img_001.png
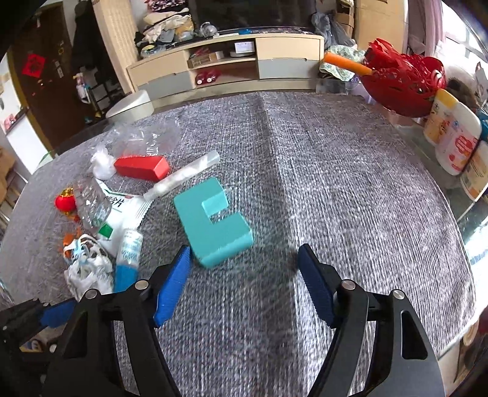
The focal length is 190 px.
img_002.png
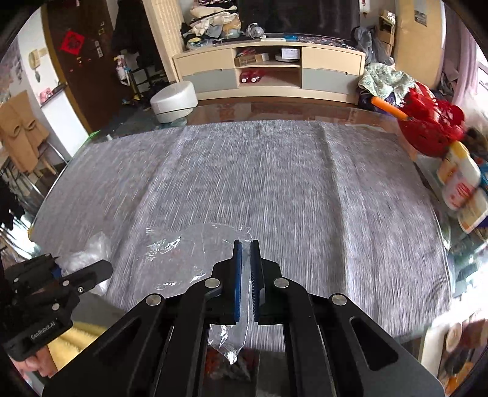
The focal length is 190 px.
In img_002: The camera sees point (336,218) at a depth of 0.226 metres.
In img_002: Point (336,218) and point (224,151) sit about 0.222 metres from each other.
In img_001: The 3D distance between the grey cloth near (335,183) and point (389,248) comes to 0.075 metres.
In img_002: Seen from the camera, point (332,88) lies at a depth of 1.130 metres.
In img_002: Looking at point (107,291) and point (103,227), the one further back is point (103,227).
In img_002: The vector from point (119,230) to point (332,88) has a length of 1.538 metres.
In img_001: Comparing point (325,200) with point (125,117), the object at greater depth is point (125,117).
